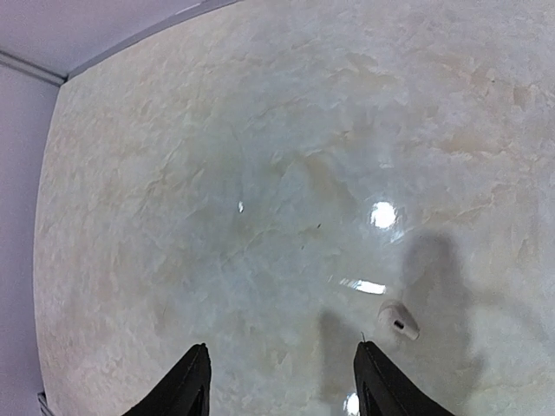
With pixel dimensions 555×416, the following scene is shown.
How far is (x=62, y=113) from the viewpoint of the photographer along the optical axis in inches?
17.29

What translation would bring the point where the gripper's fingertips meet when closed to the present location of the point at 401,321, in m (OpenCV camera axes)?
(0.085, 0.028, 0.092)

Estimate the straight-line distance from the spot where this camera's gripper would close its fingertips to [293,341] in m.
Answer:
0.14

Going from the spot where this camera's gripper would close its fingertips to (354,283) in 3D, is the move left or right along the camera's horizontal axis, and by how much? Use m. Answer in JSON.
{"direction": "right", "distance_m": 0.053}

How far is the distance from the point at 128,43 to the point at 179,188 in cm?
28.9

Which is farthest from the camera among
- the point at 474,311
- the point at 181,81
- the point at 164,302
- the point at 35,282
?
the point at 35,282

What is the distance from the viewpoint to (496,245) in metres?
0.16

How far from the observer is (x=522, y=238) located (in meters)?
0.16

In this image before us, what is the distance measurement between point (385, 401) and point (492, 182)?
17.5 centimetres

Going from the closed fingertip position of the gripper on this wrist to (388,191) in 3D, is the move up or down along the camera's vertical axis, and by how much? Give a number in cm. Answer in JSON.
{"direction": "up", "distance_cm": 6.4}

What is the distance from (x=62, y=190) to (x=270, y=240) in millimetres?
393

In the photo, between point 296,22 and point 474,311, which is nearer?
point 474,311

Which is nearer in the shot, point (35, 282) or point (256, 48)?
point (256, 48)

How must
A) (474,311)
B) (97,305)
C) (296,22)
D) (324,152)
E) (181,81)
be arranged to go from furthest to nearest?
(97,305)
(181,81)
(296,22)
(324,152)
(474,311)

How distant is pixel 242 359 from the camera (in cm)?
23.3

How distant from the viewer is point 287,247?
0.23 m

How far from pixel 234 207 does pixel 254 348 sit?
0.12 m

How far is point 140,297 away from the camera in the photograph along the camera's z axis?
29.1cm

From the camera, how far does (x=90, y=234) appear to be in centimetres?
34.4

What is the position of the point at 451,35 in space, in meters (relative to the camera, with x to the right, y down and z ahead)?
(0.142, -0.141, 0.187)

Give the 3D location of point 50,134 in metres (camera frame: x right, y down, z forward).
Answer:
(-0.454, -0.144, 0.456)

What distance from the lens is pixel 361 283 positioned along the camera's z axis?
0.20 m

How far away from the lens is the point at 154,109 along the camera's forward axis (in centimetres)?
31.2

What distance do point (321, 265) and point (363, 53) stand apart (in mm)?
176

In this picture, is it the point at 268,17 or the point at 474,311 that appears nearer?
the point at 474,311

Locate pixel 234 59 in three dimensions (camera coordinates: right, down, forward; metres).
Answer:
(-0.045, -0.149, 0.272)

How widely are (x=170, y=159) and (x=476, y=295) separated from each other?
0.30 meters
